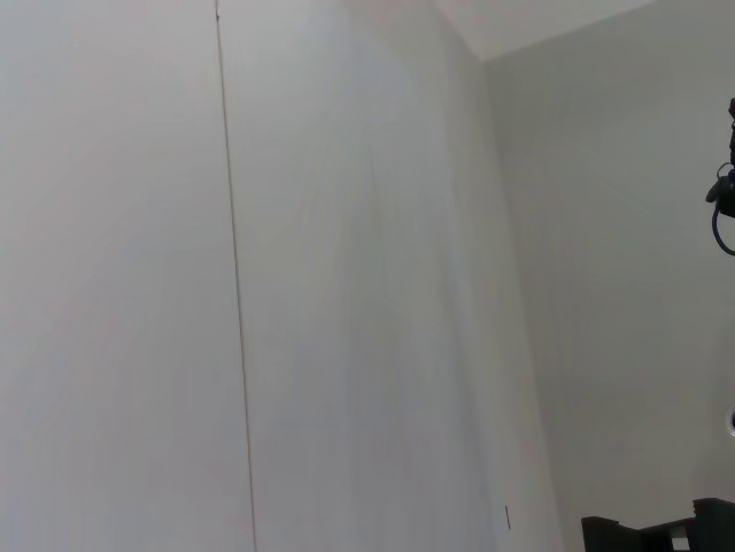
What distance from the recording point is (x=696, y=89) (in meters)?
1.480

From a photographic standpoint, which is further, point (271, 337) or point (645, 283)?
point (645, 283)

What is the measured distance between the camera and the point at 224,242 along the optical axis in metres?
0.676

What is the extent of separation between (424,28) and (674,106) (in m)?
0.565

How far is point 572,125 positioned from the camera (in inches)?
61.78

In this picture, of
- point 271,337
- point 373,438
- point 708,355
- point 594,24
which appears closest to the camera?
point 271,337

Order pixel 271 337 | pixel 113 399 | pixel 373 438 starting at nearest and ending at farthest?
pixel 113 399, pixel 271 337, pixel 373 438

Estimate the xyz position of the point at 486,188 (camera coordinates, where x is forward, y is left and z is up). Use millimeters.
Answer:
(1486, -268, 193)

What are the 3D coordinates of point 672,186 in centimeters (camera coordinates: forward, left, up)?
(146.2, -64.6, 19.0)

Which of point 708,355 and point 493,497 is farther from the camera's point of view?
point 708,355

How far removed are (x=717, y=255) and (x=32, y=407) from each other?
1.327 metres

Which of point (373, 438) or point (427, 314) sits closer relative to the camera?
point (373, 438)

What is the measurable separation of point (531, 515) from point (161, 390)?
0.909 m

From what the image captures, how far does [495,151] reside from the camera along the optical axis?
1621 millimetres

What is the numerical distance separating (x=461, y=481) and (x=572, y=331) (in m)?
0.571

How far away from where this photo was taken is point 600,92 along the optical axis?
1.560 metres

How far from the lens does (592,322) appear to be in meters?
1.467

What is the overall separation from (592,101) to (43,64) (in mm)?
1294

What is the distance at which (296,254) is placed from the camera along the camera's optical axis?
0.783 m

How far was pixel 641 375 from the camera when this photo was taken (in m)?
1.410

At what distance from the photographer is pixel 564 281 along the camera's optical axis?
4.942 ft

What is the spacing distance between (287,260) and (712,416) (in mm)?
994

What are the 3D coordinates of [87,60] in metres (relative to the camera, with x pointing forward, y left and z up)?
(0.578, 0.223, 0.179)
